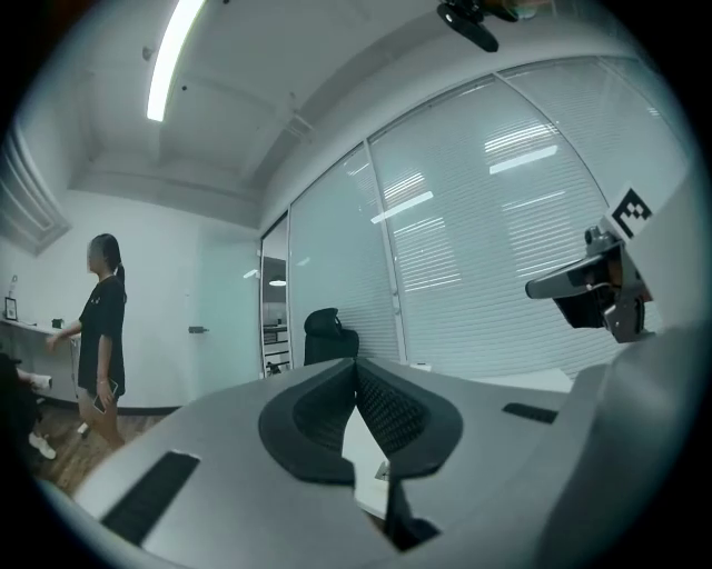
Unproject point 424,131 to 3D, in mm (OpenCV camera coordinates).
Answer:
(447, -994, 839)

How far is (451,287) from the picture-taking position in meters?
0.712

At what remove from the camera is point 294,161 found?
197.1 cm

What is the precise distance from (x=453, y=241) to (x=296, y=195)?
1732 mm

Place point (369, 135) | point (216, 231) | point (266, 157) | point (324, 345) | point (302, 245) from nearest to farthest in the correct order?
point (324, 345), point (369, 135), point (302, 245), point (216, 231), point (266, 157)

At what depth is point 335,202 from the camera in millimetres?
1295

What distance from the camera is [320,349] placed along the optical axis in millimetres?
995

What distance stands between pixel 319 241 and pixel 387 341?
0.952 m

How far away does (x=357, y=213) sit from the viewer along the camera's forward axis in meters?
1.122

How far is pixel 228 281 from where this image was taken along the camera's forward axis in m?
1.957

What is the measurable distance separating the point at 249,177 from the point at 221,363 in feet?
9.479

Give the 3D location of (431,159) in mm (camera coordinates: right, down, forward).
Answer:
(437, -722, 808)

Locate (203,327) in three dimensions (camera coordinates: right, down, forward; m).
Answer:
(-1.867, 0.552, 1.584)

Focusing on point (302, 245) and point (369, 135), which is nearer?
point (369, 135)

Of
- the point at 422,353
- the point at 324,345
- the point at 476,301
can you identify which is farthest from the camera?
the point at 324,345

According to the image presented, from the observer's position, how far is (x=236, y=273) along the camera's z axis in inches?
81.17

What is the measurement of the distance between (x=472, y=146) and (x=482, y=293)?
2.629 feet

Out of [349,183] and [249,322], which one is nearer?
[349,183]

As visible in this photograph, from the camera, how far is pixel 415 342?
78.4 centimetres

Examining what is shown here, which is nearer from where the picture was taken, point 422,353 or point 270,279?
point 422,353

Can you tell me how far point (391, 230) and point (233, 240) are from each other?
92.57 inches

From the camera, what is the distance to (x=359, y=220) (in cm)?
110.3

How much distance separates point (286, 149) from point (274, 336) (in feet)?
9.466
